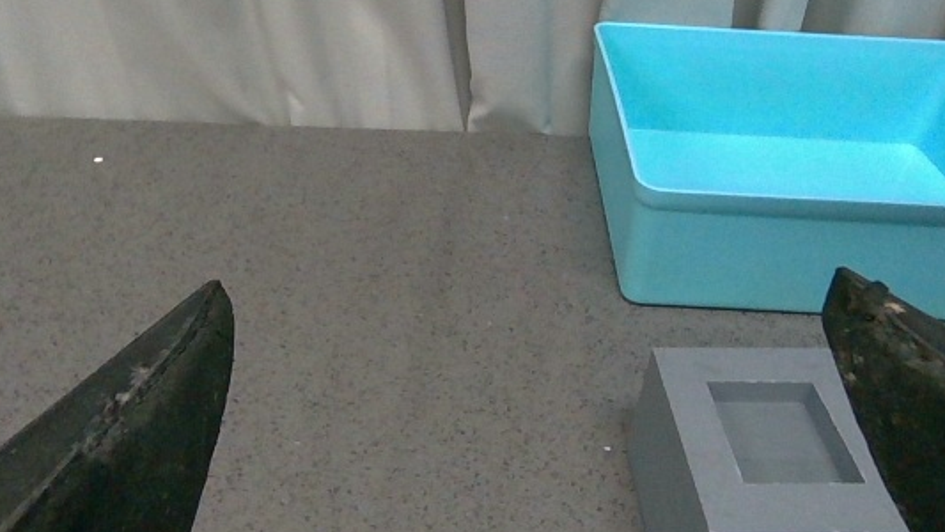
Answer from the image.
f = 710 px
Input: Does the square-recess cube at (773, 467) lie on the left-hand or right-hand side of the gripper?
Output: Right
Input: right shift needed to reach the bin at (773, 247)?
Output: Yes
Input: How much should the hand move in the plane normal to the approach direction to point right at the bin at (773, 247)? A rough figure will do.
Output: Right 18 cm / down 18 cm
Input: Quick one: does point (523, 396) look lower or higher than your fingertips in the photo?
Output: Lower
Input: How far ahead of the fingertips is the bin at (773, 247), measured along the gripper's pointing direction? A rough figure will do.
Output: About 26 cm
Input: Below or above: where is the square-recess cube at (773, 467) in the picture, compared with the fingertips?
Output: Below
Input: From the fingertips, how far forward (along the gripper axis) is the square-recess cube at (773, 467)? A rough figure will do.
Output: About 12 cm
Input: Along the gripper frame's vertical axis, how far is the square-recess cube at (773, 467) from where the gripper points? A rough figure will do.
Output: Down 19 cm
